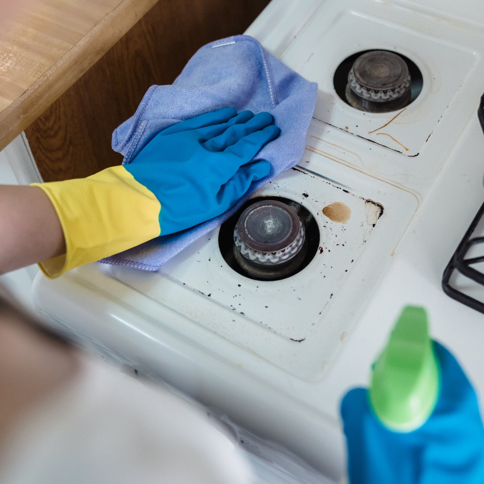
The width across the green spray nozzle works out to 4 cm.
The width of the burner cap at <269, 233> is 7 cm.
As for the burner cap at <269, 233> and the green spray nozzle, the farther away is the burner cap.
